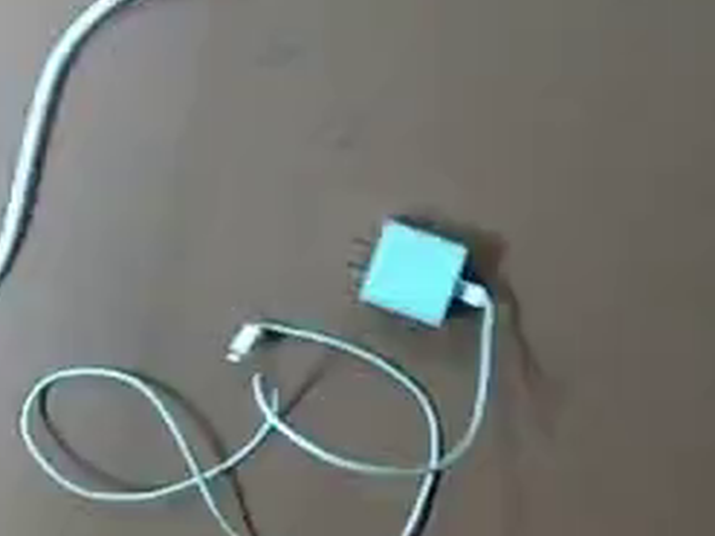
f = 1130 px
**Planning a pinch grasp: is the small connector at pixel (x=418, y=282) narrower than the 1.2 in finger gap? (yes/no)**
no

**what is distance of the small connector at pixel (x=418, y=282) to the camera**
22.0 in

